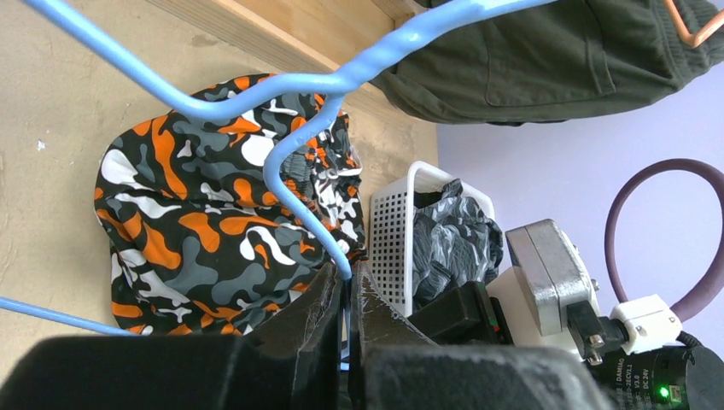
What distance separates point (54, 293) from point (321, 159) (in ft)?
0.883

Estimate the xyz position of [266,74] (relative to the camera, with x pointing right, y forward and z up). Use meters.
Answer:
(-0.112, 0.406, 0.149)

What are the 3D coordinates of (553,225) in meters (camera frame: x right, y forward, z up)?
(0.087, 0.171, -0.008)

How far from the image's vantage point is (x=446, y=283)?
524 millimetres

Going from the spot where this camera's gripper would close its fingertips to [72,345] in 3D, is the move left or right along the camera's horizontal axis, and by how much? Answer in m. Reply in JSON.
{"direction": "left", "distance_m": 0.019}

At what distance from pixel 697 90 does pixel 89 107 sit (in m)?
0.859

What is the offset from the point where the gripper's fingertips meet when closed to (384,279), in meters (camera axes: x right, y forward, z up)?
(0.034, 0.412, -0.083)

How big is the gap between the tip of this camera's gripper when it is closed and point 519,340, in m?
0.103

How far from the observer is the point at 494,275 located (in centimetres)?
67.5

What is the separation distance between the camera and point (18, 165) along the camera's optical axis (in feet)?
0.909

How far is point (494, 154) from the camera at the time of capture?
0.813 metres

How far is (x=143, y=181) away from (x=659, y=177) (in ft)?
2.537

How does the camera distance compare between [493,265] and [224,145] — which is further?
[493,265]

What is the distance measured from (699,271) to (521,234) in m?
0.647

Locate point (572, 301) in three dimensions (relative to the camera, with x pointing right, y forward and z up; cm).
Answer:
(8.6, 15.3, -3.9)

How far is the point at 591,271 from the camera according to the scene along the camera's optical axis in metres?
0.687

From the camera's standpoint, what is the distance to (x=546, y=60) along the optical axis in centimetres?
46.4

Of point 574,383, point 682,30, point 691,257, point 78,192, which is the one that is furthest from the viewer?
point 691,257

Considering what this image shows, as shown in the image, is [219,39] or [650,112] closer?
[219,39]

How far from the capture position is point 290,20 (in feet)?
1.669

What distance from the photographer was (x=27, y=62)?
287mm

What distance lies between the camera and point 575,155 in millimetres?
716

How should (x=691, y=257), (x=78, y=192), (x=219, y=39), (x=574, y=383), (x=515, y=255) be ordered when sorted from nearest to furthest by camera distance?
(x=574, y=383)
(x=515, y=255)
(x=78, y=192)
(x=219, y=39)
(x=691, y=257)

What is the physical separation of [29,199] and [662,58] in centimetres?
59.7

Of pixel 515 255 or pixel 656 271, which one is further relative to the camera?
pixel 656 271

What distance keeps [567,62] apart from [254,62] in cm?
38.6

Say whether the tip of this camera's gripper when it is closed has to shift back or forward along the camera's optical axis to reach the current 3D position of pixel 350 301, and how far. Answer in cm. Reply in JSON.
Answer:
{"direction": "back", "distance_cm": 4.7}
